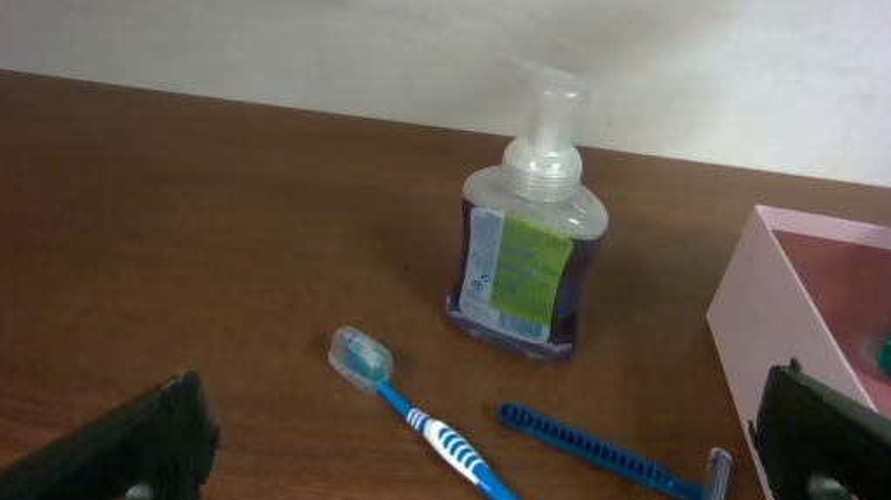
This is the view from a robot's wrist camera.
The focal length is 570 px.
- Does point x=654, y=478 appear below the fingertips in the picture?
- yes
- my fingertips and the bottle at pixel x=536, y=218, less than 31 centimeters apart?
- yes
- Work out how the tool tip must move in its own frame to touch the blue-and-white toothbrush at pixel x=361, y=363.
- 6.8 centimeters left; 13.7 centimeters down; 15.9 centimeters forward
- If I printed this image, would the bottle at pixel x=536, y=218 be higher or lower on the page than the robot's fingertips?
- higher
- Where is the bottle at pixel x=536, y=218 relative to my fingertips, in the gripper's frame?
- 2.4 centimeters right; 6.4 centimeters down; 18.6 centimeters forward
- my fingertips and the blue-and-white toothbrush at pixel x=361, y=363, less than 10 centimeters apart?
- no
